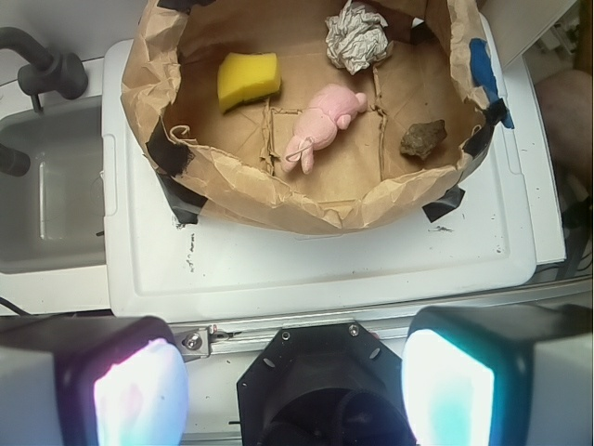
- the toy vs the sink nearer: the toy
- required jaw opening for the rock: 29 mm
- est. distance the toy at (325, 120) to the rock at (423, 138): 91 mm
- depth reading for the rock: 266 mm
- length of the rock: 43 mm
